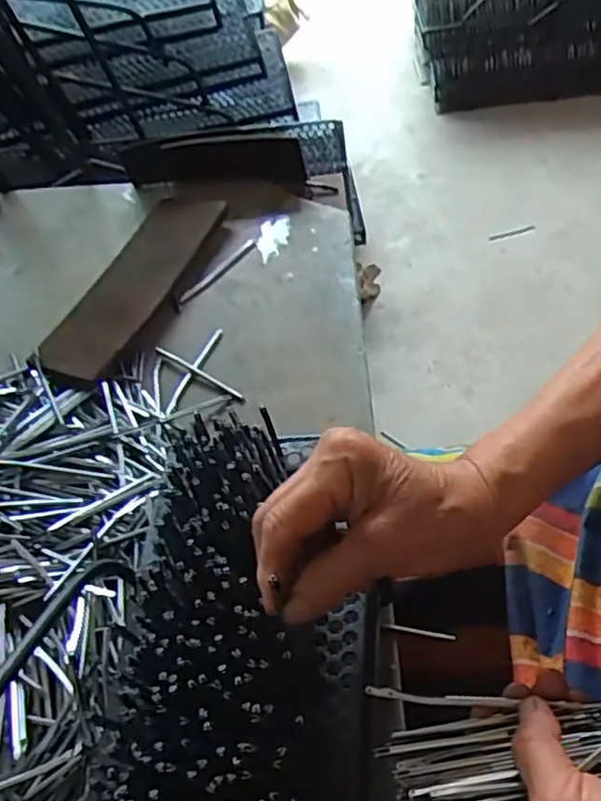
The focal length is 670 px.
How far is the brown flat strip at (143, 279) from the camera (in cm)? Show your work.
Edges: (209, 201), (63, 376)
Physical size ~ 22.1 cm
Size in pixels = sqrt((209 - 63)**2 + (376 - 201)**2) = 228 px
Depth = focal length * physical size / size in pixels = 670 * 22.1 / 228 = 64.9 cm
